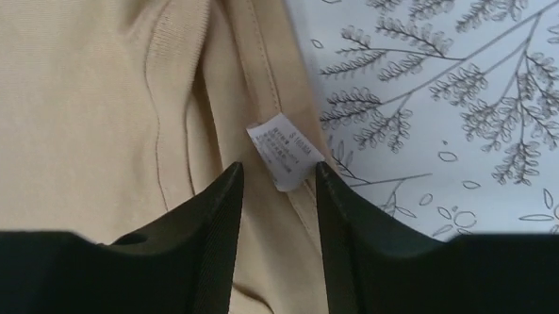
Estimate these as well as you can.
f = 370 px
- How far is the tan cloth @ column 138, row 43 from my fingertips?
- 3 in
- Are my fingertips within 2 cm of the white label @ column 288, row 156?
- yep
